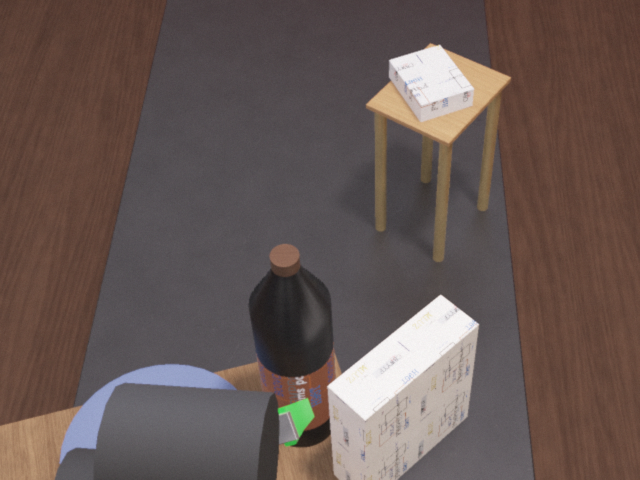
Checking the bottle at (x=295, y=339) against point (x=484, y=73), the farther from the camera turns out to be point (x=484, y=73).
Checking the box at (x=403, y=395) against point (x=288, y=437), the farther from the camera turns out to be the box at (x=403, y=395).
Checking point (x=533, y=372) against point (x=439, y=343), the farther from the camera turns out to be point (x=533, y=372).
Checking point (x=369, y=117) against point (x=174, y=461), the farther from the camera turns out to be point (x=369, y=117).
